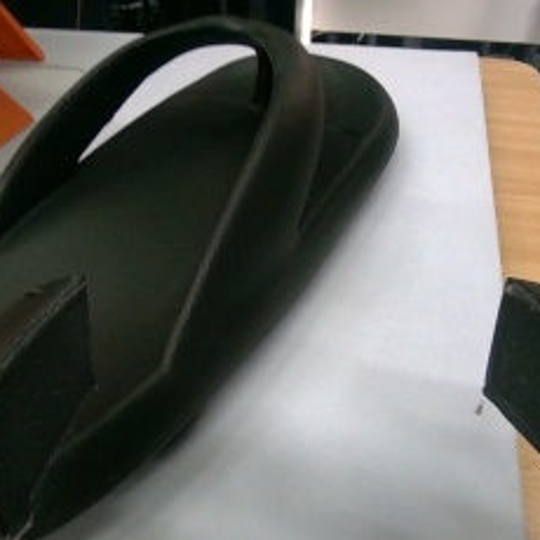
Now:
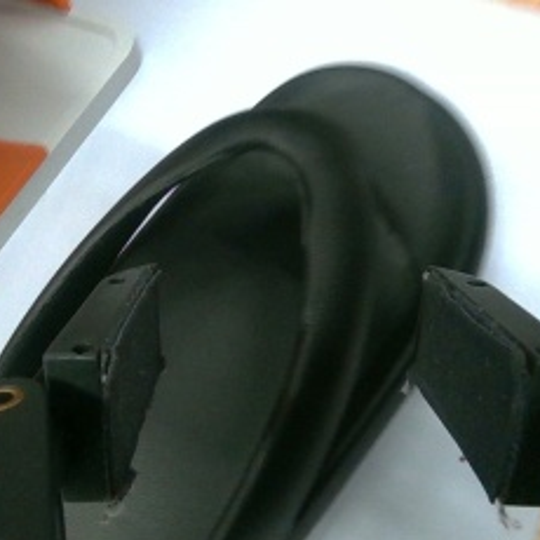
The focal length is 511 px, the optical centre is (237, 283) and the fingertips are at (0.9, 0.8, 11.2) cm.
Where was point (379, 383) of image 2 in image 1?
[335, 173]
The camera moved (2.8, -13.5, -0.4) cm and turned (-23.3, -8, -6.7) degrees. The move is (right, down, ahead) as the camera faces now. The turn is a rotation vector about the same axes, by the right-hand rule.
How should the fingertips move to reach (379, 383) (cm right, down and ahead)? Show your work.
Match in image 1: (335, 173)
Lens distortion: small
Corrected for the turn = (335, 173) rotated by (23.3, 8, 6.7) degrees = (470, -71)
Shift in y = -71 - 383 = -454 px
Pixels from centre = -71 - 283 = -354 px
Depth = (focal length × move down - pixels from centre × move ahead) / shift = (511 × (-13.5) - (-354) × (-0.4)) / (-454) = (-6898.5 - 141.6) / (-454) = -7040.1 / (-454) = 15.5 cm
Right of the camera = (x - centre x) × depth / focal length = (379 - 237) × 15.5 / 511 = 4.3 cm
Down from the camera = (y - centre y) × depth / focal length = (383 - 283) × 15.5 / 511 = 3.0 cm
Offset = (right, down, depth) - fingertips = (4.3, 3.0, 15.5) - (0.9, 0.8, 11.2) = (3.4, 2.2, 4.3) cm
Between the fingers? no
